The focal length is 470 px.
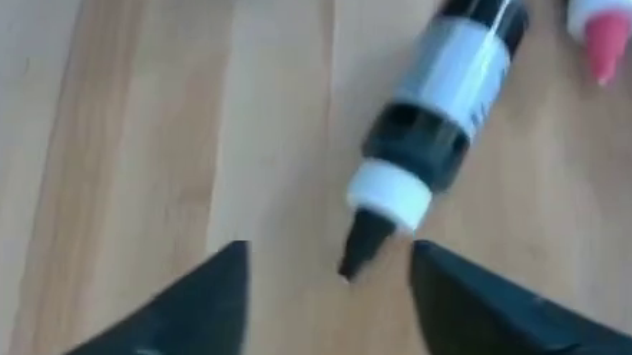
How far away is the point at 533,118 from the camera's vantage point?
0.632 feet

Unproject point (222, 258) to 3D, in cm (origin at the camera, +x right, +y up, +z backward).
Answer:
(-1.9, -1.6, -9.4)

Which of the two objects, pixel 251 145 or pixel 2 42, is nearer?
pixel 251 145

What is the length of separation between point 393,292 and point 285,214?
0.05m

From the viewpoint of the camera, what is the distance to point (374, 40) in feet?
0.68

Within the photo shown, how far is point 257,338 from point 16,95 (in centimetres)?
15.6

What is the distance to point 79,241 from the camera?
0.604 ft

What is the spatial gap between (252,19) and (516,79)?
0.12m

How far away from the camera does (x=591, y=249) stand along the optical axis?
0.17 m

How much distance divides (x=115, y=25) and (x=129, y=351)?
0.20m

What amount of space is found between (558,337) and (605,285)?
0.416ft

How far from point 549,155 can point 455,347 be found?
125mm

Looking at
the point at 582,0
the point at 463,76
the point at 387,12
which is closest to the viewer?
the point at 463,76

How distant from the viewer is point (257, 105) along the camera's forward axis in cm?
20.0

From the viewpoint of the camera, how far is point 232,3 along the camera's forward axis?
0.22 meters

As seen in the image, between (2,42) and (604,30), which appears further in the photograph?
(2,42)

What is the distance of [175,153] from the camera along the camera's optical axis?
0.639 ft

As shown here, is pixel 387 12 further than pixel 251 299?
Yes

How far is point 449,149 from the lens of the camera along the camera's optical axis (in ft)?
0.51

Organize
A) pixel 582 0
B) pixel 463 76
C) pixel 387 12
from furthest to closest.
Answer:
pixel 387 12 > pixel 582 0 > pixel 463 76

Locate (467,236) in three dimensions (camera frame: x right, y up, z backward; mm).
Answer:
(57, -23, -178)

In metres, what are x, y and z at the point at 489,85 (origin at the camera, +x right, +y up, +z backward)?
(0.059, 0.032, -0.164)

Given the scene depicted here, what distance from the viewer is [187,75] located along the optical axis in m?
0.21
